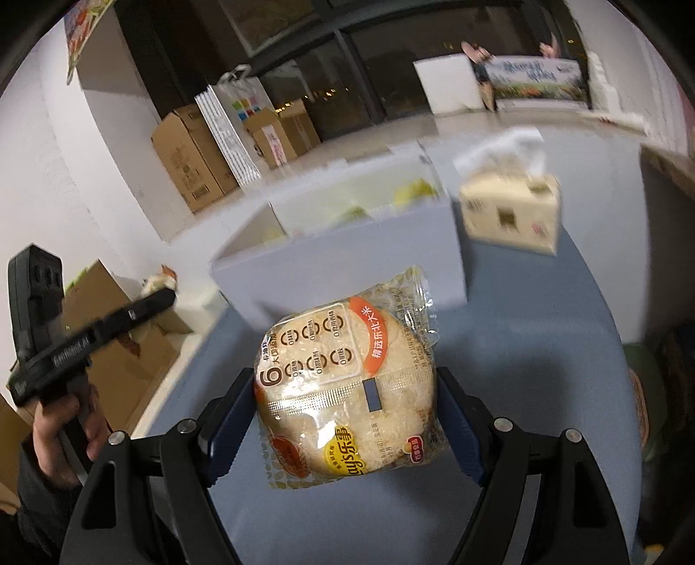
Of the rice-cracker bag seen at <348, 383> and the tablecloth seen at <543, 370>, the more distant from the viewpoint is the tablecloth.
The camera depth at the spot at pixel <393, 485> is 0.162 metres.
The depth gap between the spot at pixel <544, 385> and the farther spot at pixel <473, 126> is 0.215 metres.
Ranking the box seen at <348, 265> and the spot at pixel <352, 515> by depth, the farther comes out as the box seen at <348, 265>.
Between the tablecloth seen at <543, 370> and the box seen at <348, 265>, the distance is 0.207 metres.
